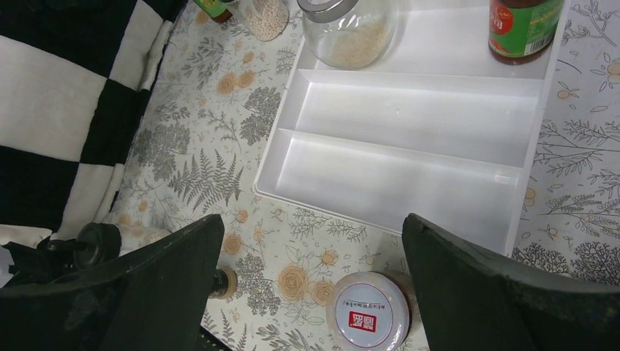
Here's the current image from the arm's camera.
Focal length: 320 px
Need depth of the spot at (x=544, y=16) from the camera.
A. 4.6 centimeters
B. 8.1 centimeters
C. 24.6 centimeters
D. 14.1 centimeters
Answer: C
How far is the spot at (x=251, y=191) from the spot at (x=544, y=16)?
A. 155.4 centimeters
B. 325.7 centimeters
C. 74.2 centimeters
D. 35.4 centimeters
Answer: D
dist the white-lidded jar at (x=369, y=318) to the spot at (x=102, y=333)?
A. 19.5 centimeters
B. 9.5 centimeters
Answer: A
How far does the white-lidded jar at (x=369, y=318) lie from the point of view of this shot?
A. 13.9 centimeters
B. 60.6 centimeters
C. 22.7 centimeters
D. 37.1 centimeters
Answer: C
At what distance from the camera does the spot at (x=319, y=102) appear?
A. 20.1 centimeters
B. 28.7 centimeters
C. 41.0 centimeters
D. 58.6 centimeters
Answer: C
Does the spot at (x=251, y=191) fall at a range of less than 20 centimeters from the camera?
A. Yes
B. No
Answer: B
